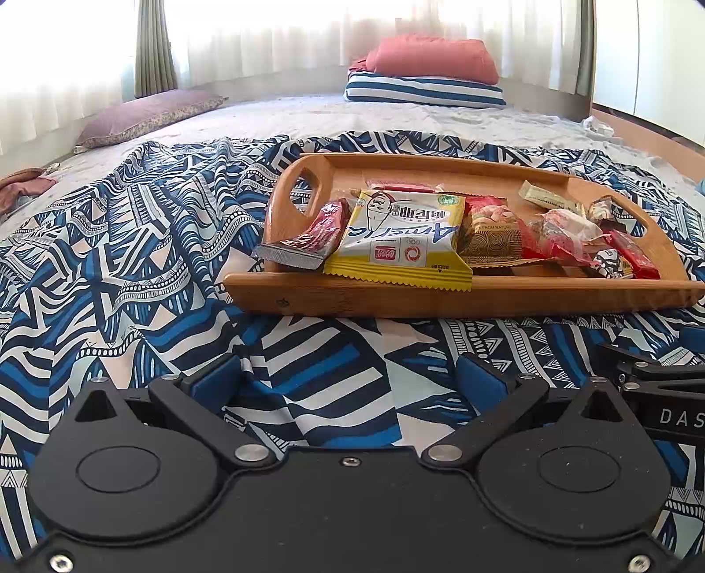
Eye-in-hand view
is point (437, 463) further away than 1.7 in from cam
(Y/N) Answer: Y.
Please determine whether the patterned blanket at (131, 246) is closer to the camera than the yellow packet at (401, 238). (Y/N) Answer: N.
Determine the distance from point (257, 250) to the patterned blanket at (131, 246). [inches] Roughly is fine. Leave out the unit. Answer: 6
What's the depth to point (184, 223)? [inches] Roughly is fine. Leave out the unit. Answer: 9
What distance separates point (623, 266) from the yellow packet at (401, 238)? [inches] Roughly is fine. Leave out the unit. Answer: 7
